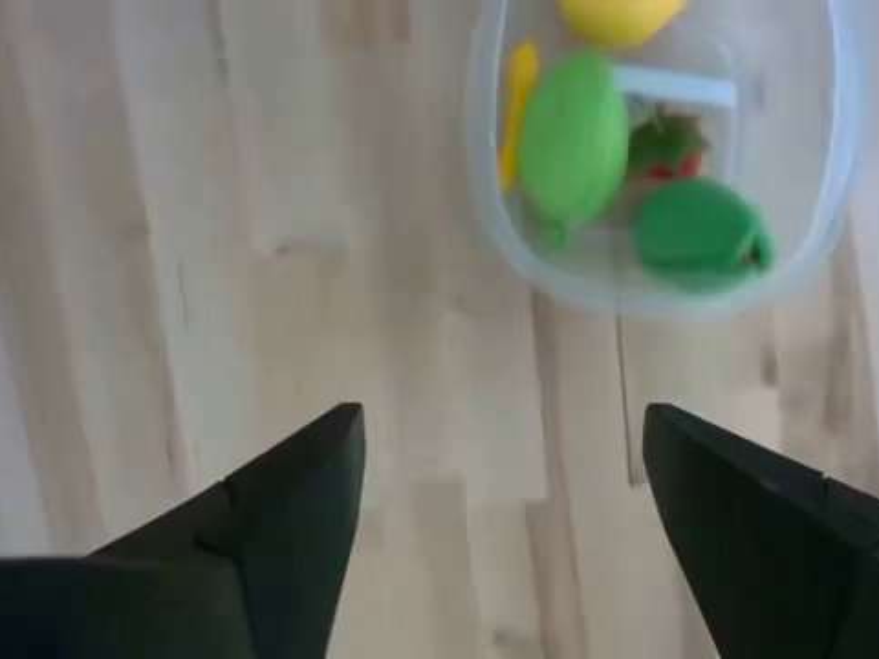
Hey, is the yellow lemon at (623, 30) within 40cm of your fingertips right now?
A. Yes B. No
A
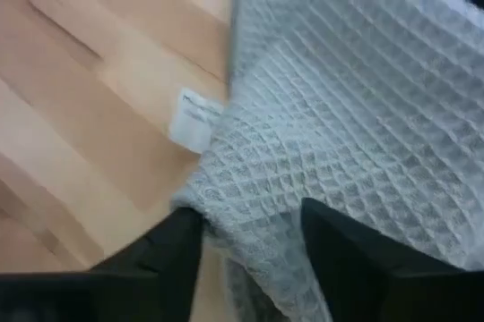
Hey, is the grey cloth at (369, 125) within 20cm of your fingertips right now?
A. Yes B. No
A
